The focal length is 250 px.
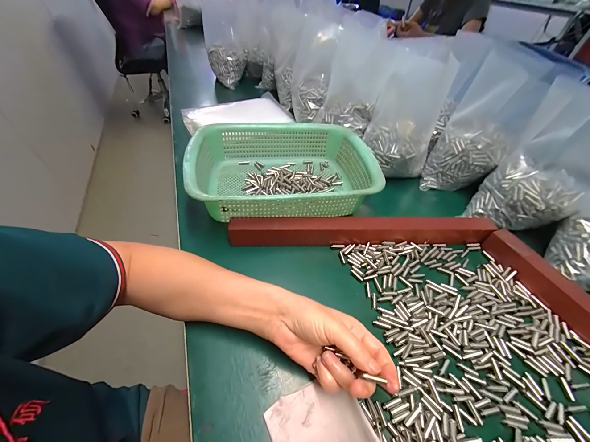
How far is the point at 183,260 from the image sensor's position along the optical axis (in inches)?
11.58

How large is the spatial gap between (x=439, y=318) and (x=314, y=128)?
0.383 m

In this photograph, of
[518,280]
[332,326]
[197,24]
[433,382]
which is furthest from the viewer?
[197,24]

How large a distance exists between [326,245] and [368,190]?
103mm

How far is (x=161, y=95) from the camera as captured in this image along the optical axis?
211.3cm

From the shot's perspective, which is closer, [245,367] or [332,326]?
[332,326]

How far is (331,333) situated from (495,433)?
0.183m

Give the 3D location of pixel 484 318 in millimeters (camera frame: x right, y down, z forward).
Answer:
(237, 122, 312)

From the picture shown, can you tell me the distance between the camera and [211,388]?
0.247m

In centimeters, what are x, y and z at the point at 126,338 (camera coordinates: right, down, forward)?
(-33.1, 23.2, 49.2)

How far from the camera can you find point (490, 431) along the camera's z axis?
235mm

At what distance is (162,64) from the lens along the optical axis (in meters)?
1.756

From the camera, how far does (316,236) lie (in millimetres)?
370

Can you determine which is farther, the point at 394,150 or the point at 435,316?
the point at 394,150

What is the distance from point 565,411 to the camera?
249 millimetres

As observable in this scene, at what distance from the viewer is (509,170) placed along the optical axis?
0.396 meters

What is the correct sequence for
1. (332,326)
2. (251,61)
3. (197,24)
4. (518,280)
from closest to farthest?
1. (332,326)
2. (518,280)
3. (251,61)
4. (197,24)

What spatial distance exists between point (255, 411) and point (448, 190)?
1.619ft

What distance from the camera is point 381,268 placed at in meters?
0.355

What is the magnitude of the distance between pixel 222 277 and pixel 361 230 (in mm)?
204

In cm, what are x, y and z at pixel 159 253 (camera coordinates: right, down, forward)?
(-16.1, 3.8, 29.8)

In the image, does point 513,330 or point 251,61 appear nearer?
point 513,330

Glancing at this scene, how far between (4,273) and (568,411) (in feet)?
1.614
